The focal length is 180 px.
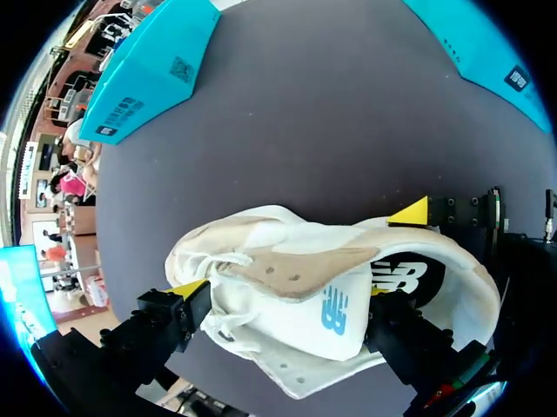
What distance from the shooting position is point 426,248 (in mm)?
75

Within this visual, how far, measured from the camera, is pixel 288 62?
17.6cm

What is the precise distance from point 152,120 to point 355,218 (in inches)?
15.45

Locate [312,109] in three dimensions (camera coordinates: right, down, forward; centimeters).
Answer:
(3.7, -10.8, 17.0)

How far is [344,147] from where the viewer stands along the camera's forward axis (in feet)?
0.529

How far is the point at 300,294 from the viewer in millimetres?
61

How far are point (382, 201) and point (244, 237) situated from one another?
12.6 cm

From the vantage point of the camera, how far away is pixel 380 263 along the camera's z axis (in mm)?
115

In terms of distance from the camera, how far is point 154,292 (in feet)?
0.235

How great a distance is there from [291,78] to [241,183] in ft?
0.463

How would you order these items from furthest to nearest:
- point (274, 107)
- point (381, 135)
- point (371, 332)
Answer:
point (274, 107), point (381, 135), point (371, 332)

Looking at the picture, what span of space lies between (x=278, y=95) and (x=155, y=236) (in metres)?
0.287

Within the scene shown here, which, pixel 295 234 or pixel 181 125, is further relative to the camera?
pixel 181 125

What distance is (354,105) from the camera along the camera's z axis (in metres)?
0.154

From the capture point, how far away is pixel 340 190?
164mm

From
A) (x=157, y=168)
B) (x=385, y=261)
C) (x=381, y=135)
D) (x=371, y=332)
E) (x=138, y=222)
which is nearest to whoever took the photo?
(x=371, y=332)

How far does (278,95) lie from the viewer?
18.2 cm

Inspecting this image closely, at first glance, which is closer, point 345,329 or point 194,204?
point 345,329

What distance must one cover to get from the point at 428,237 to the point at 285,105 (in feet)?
0.607

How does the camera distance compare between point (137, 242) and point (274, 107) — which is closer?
point (274, 107)

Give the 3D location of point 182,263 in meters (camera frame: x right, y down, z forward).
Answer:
(-0.078, 0.042, 0.134)

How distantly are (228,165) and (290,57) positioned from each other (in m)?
0.166

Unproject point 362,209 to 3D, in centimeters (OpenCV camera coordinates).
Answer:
(7.9, -0.3, 15.7)
